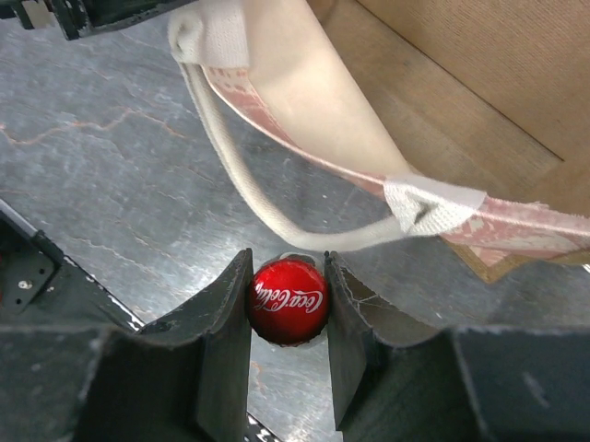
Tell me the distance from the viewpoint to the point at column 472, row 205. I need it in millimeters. About 142 mm from the camera.
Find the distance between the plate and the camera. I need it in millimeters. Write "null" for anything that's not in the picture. null
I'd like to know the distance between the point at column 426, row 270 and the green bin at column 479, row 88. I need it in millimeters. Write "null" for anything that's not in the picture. null
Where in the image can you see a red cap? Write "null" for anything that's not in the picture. column 287, row 300
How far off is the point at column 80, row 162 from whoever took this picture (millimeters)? Somewhere near 407 mm.
